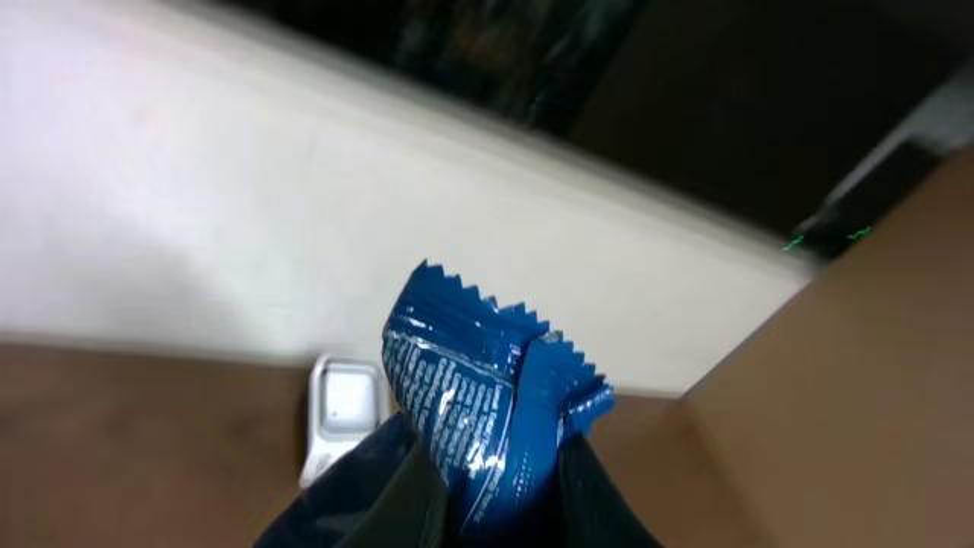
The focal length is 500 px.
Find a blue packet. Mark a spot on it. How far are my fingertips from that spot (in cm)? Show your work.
Where the fingertips would meet: at (486, 450), depth ≈ 9.5 cm
Blue packet: at (498, 388), depth ≈ 8.1 cm
Ahead = object depth - fingertip depth = 8.1 - 9.5 = -1.4 cm
Right of the fingertips ≈ 0.2 cm
Down from the fingertips ≈ -1.5 cm
Distance = √(ahead² + right² + down²) = √((-1.4)² + 0.2² + (-1.5)²) = 2.1 cm
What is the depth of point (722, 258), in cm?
79.7
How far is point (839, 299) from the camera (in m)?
0.876
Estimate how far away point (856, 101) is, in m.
0.857
